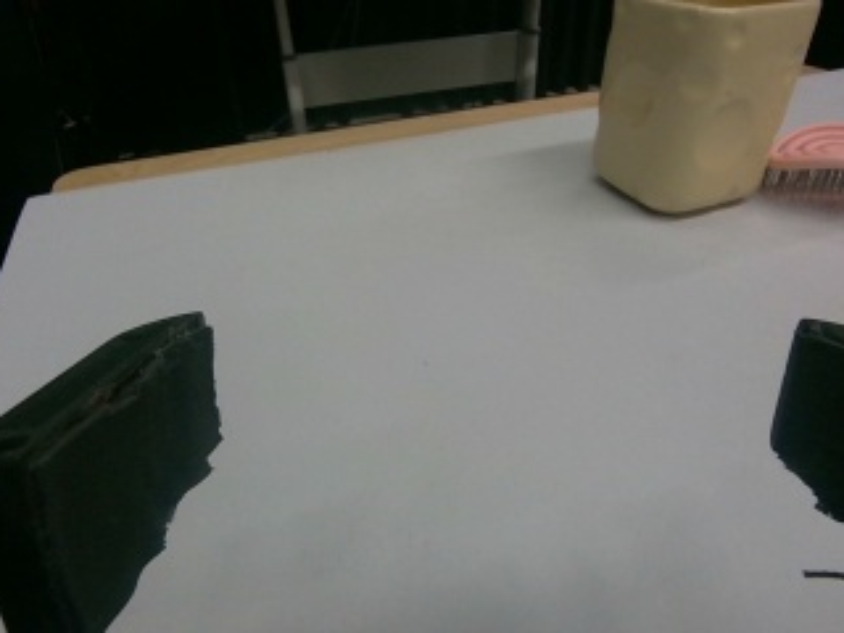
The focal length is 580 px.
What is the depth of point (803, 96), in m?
0.52
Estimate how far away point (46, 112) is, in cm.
123.5
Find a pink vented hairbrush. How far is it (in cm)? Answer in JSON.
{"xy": [842, 164], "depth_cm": 32.6}
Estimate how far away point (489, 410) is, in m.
0.22
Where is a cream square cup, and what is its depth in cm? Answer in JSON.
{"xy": [705, 56], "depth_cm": 27.8}
